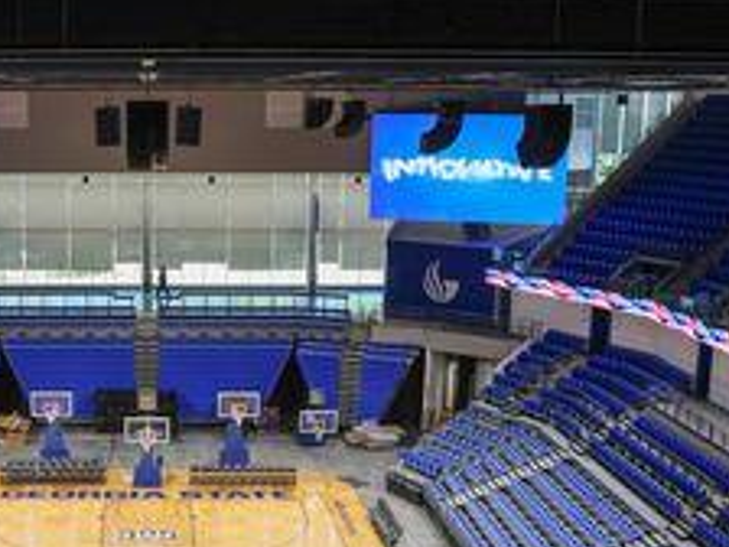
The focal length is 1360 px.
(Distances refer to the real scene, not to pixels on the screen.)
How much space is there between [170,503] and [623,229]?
44.5 feet

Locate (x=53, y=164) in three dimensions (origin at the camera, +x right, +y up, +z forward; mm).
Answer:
(-8709, 3122, 37882)

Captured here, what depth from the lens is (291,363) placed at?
129 ft

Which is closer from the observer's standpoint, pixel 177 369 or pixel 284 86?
pixel 284 86

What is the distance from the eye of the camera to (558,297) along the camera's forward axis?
117 ft

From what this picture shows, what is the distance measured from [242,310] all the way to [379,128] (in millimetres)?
7282

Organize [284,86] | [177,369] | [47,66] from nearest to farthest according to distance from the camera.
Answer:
1. [47,66]
2. [284,86]
3. [177,369]

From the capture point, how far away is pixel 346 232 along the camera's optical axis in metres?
42.3

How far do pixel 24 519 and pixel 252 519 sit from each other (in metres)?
5.35

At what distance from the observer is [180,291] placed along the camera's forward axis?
40566mm

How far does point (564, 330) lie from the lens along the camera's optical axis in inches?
1463

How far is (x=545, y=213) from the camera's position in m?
35.0

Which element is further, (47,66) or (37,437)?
(37,437)

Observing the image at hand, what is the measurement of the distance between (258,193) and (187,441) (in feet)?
26.4

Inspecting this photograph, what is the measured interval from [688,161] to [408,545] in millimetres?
13942

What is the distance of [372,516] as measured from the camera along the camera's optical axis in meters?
32.1

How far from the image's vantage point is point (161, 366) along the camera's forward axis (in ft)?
127

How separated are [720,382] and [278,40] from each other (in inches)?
943

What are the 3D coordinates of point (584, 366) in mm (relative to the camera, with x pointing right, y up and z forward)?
(5357, -2359, 35228)

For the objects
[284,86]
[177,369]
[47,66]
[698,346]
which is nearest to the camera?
[47,66]

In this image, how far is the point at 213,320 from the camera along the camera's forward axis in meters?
39.3

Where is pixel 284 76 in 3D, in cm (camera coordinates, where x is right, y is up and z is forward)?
(-89, 213, 1513)
